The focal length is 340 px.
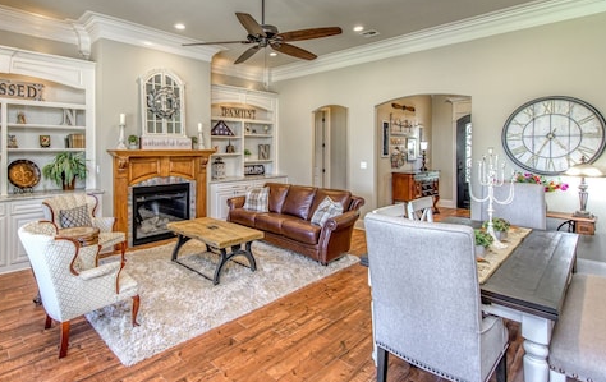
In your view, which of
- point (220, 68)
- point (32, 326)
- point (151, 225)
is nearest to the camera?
point (32, 326)

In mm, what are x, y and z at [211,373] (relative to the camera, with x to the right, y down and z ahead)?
(-634, 1229, 2322)

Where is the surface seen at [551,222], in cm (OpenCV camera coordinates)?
(301, 37, 457)

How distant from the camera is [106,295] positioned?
2.56 m

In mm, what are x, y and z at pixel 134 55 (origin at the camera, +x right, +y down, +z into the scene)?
(-2542, -2038, 4721)

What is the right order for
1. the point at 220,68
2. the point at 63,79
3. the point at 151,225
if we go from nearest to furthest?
the point at 63,79 → the point at 151,225 → the point at 220,68

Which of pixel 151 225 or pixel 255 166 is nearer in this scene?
pixel 151 225

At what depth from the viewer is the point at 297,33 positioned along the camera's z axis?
10.6ft

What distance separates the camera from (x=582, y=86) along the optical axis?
168 inches

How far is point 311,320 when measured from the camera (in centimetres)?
310

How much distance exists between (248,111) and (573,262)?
5933mm

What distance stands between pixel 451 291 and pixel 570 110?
386 cm

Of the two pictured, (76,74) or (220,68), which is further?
(220,68)

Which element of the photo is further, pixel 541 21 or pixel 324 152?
pixel 324 152

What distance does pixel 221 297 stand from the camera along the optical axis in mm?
3396

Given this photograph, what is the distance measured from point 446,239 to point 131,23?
4.96m

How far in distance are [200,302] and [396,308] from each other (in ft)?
6.71

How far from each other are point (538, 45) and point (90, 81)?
19.7ft

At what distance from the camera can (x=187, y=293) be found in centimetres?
343

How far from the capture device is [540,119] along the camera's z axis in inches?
177

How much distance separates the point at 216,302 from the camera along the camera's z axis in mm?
3288

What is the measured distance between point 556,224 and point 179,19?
18.2ft

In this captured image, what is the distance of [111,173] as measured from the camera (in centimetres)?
461
